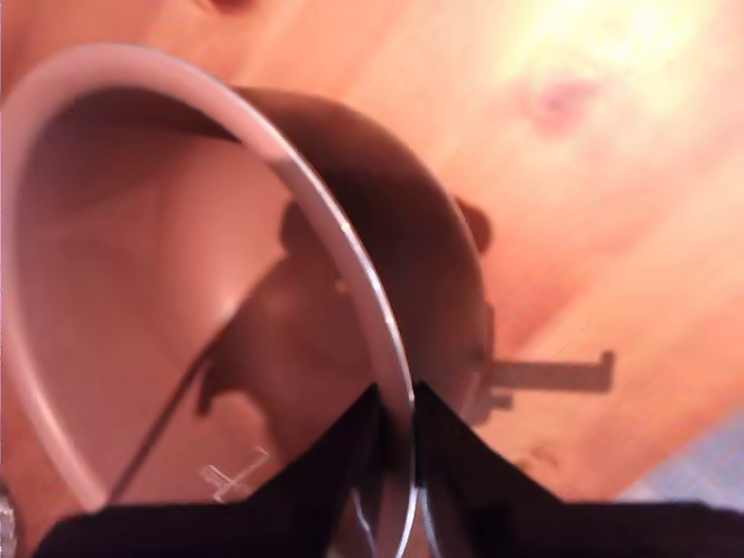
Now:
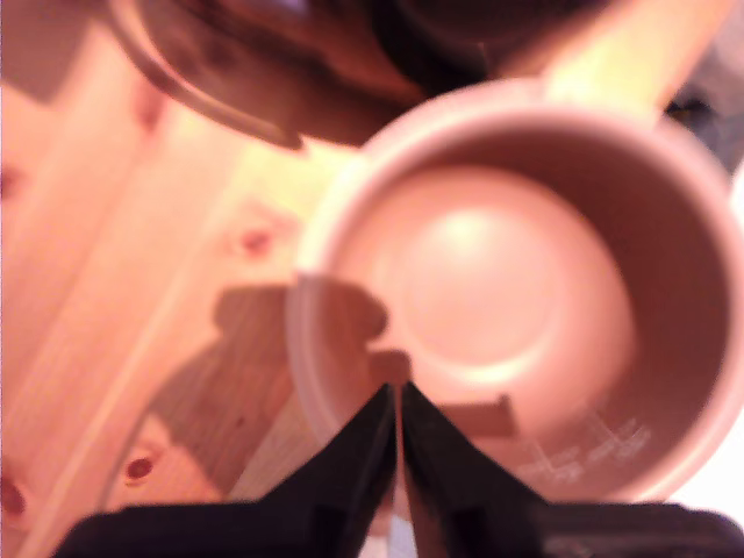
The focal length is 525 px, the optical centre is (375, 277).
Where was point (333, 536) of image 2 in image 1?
on the gripper
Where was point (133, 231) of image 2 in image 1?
[401, 78]
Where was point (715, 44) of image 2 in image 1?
out of view
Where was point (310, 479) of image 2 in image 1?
on the gripper
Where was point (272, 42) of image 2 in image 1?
out of view
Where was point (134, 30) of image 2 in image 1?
out of view
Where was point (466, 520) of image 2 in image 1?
on the gripper
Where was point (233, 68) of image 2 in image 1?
out of view
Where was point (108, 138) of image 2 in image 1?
out of view
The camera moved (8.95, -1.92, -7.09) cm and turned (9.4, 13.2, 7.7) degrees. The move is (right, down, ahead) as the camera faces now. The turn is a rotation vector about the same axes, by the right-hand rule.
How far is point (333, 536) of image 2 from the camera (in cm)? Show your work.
Same point in image 1: it moves with the camera, so can't triangulate
Depth ≈ 6.7 cm
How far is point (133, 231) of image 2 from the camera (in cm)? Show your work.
Same point in image 1: (401, 78)
Lens distortion: small
Corrected for the turn = (401, 78) rotated by (-9.4, -13.2, -7.7) degrees = (260, 175)
Disparity in x = 260 - 133 = 127 px
Pixels from centre = 260 - 375 = -115 px
Depth = (focal length · move right - pixels from centre · move ahead) / disparity = (525 · 8.95 - (-115) · (-7.09)) / 127 = (4698.75 - 815.35) / 127 = 3883.4 / 127 = 30.6 cm
